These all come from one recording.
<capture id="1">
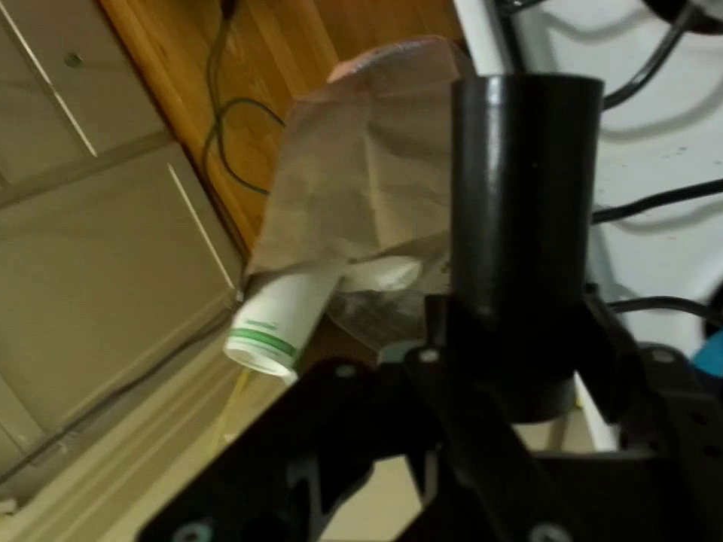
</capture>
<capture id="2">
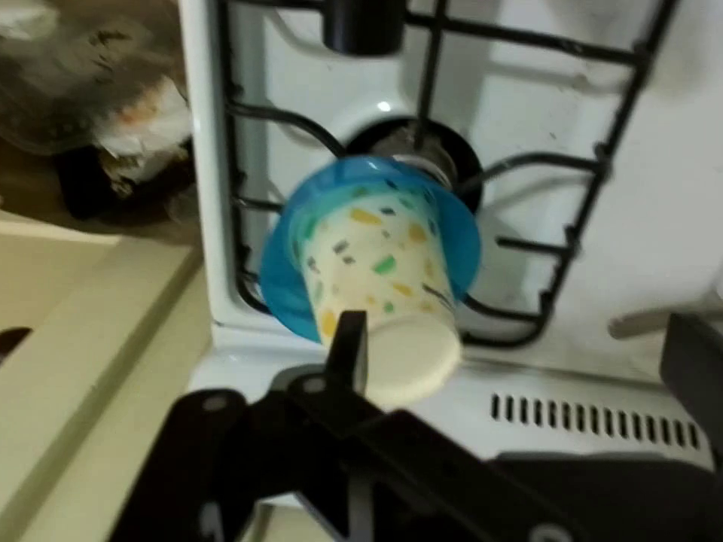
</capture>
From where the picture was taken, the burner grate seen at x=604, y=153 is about 12.3 inches away.
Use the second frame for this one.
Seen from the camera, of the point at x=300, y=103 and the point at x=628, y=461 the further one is the point at x=300, y=103.
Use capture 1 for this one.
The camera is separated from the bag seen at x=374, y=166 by 20.5 inches.
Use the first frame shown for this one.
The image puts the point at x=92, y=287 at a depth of 59.3 inches.
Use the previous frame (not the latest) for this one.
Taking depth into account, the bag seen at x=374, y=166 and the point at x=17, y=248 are 46.7 inches apart.
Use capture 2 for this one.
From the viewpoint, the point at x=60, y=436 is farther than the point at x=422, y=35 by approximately 5.4 inches.
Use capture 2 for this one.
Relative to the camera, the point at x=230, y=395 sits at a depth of 4.4 inches.
